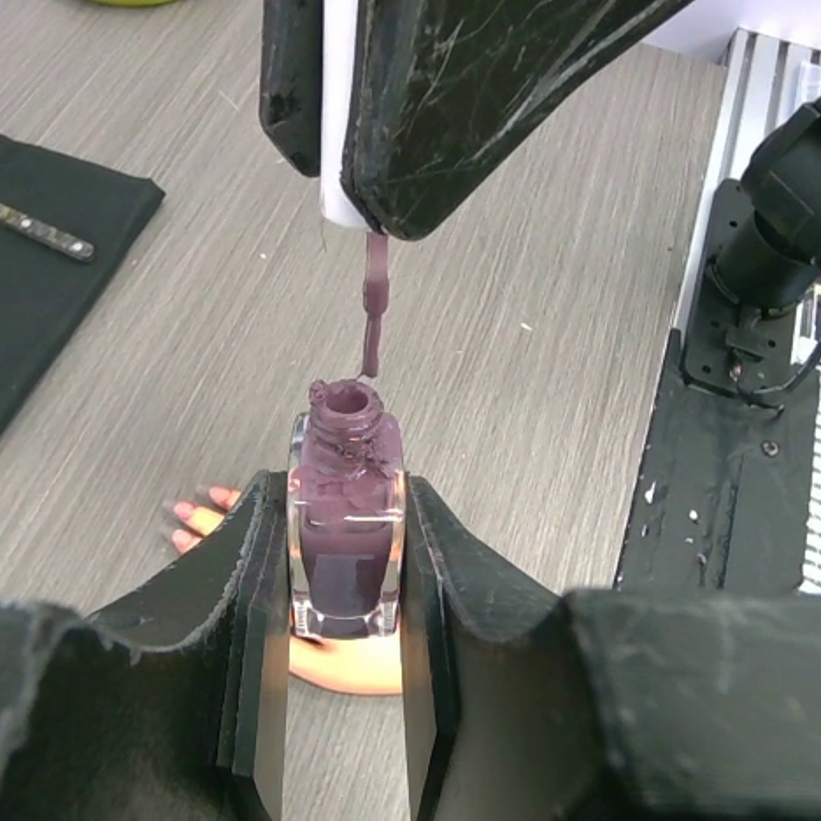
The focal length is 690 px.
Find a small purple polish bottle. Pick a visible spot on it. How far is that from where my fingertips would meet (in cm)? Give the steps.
Where the fingertips would meet: pixel (343, 488), depth ≈ 14.9 cm
Small purple polish bottle: pixel (348, 453), depth ≈ 11.5 cm
Forward = object depth - fingertip depth = 11.5 - 14.9 = -3.4 cm
Right of the fingertips ≈ 0.1 cm
Down from the fingertips ≈ -1.0 cm
Straight-line distance = √(forward² + right² + down²) = √((-3.4)² + 0.1² + (-1.0)²) = 3.5 cm
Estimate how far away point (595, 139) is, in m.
0.571
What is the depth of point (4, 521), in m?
0.398
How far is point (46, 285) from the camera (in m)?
0.463
